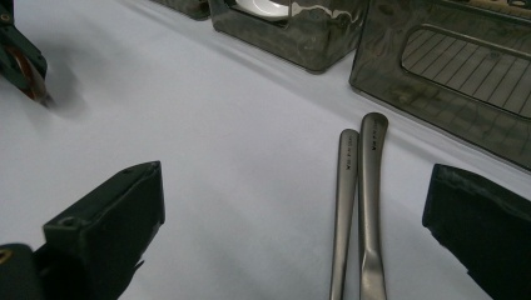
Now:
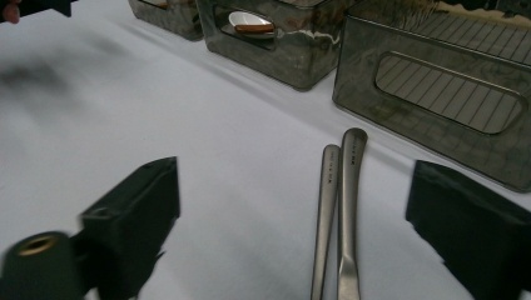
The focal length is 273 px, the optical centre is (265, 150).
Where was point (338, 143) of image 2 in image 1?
[357, 127]
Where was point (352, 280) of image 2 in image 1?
[377, 277]
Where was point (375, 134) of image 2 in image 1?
[396, 120]
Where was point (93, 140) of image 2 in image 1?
[87, 117]
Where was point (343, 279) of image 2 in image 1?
[367, 275]
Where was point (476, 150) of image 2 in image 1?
[513, 138]
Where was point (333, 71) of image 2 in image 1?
[351, 53]
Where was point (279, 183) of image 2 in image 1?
[292, 168]
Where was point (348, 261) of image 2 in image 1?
[372, 256]
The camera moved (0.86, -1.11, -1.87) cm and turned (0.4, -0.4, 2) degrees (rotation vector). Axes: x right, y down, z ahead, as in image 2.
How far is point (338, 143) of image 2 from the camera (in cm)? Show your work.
Same point in image 1: (357, 127)
Lens distortion: small
Without the rotation = (357, 127) rotated by (-0.4, 0.4, -2) degrees = (358, 126)
Shift in x = 358 - 338 = 20 px
Pixels from centre = 358 - 265 = 93 px
Depth = (focal length * move right - pixels from centre * move ahead) / shift = (273 * 0.86 - 93 * (-1.87)) / 20 = (234.78 - (-173.91)) / 20 = 408.69 / 20 = 20.4 cm
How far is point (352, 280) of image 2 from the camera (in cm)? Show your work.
Same point in image 1: (377, 277)
Lens distortion: small
Without the rotation = (377, 277) rotated by (-0.4, 0.4, -2) degrees = (384, 276)
Shift in x = 384 - 352 = 32 px
Pixels from centre = 384 - 265 = 119 px
Depth = (focal length * move right - pixels from centre * move ahead) / shift = (273 * 0.86 - 119 * (-1.87)) / 32 = (234.78 - (-222.53)) / 32 = 457.31 / 32 = 14.3 cm
